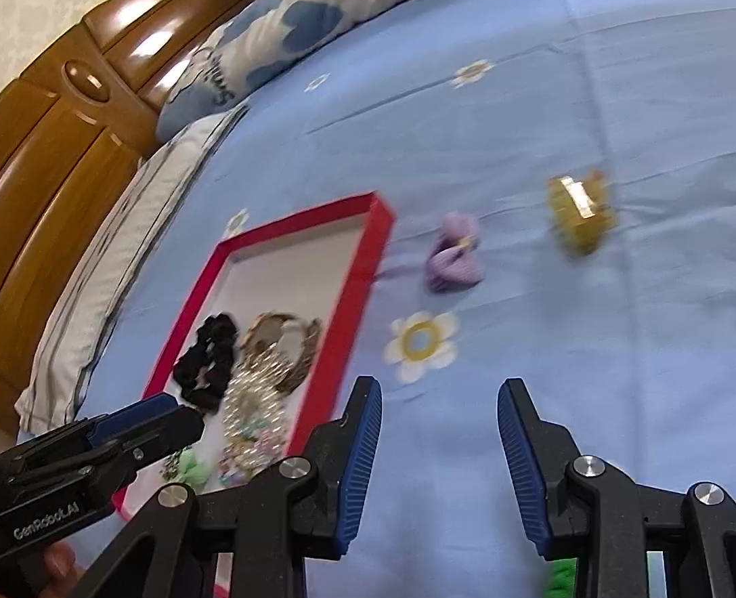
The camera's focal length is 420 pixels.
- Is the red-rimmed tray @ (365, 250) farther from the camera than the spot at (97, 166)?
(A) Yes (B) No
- (B) No
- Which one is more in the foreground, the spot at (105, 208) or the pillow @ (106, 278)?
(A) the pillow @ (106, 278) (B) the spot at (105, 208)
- (A) the pillow @ (106, 278)
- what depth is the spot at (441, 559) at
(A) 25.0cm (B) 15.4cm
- (B) 15.4cm
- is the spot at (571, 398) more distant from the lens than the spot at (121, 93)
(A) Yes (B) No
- (B) No
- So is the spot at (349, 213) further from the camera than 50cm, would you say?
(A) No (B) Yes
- (A) No
